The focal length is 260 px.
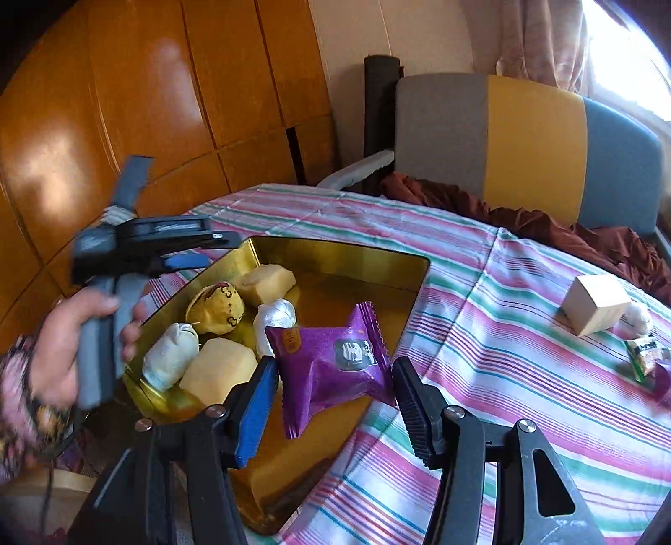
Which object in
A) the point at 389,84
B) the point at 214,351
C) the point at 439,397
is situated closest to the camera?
the point at 439,397

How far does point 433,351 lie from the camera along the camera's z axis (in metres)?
0.22

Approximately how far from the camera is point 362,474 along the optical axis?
0.15m

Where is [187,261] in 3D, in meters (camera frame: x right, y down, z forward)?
(-0.173, -0.038, 0.269)

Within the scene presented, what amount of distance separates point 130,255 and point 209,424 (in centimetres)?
15.8

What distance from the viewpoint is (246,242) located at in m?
0.37

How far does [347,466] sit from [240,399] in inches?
4.84

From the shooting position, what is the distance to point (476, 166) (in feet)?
2.38

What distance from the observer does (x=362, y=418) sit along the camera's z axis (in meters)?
0.19

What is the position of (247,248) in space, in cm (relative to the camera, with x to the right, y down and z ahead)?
(-13.2, -6.7, 37.4)

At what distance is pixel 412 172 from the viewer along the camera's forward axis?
906mm

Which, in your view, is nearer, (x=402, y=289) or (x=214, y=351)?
(x=214, y=351)

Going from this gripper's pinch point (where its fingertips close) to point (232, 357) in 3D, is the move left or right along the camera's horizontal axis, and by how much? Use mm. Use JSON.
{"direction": "left", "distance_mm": 90}

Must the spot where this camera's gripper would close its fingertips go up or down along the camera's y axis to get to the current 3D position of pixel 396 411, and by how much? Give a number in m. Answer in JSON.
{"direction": "down", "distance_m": 0.058}

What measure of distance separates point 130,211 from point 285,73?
121.3 cm

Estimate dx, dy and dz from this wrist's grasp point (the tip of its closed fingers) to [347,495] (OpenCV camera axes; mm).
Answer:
(8, 106, 12)

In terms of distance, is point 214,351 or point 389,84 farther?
point 389,84

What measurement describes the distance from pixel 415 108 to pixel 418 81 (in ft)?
0.42

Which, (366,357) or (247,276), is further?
(247,276)

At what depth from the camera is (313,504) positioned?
0.14 metres

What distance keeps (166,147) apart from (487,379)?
40.37 inches

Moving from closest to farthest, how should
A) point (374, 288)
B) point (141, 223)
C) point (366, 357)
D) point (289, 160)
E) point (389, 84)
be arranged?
point (366, 357) < point (141, 223) < point (374, 288) < point (389, 84) < point (289, 160)

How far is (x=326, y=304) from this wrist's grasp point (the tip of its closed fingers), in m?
0.17

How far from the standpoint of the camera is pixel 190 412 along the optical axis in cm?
21.4

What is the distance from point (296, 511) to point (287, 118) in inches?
52.19

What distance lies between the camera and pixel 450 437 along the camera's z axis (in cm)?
6.7

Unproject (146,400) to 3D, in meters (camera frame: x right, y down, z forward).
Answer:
(-0.214, 0.123, 0.217)
